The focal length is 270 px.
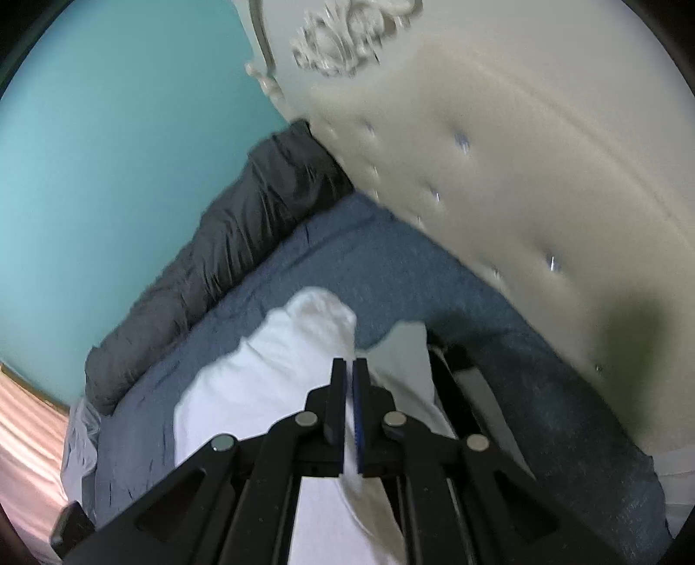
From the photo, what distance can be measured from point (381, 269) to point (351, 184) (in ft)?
1.17

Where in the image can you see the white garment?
(269, 383)

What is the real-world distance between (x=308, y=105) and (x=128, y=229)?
953mm

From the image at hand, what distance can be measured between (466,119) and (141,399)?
4.819 feet

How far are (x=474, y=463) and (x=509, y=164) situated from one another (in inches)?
8.61

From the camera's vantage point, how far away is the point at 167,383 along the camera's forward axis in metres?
0.88

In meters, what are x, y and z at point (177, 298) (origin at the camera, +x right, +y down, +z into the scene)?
(-0.653, -0.004, 0.896)

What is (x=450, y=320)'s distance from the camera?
0.39m

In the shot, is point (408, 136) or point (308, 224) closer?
point (408, 136)

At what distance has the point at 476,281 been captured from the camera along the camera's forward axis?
1.291 ft

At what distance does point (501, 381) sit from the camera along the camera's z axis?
0.974 feet

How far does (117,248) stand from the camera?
2.935 feet

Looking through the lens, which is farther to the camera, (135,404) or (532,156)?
(135,404)

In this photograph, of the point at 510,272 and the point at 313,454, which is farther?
the point at 510,272

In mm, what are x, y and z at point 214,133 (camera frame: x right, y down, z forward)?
(-509, -644, 806)

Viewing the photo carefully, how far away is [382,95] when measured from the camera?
0.26 m

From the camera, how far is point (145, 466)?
2.186ft

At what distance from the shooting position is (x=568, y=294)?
0.644 ft
